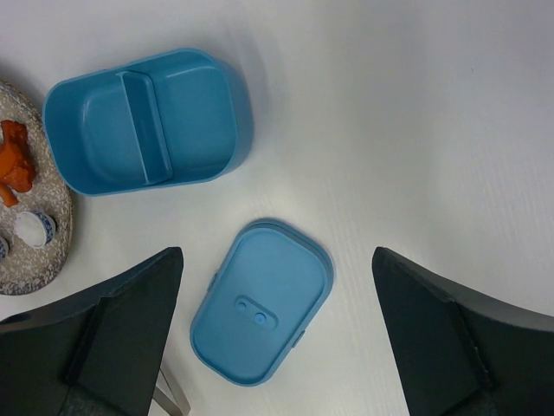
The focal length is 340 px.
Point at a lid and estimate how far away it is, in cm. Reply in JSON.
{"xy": [272, 283], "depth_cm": 32.1}
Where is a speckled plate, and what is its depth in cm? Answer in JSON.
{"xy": [28, 269], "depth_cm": 40.8}
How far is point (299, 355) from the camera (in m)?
0.341
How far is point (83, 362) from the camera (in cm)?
7.6
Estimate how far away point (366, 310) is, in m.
0.308
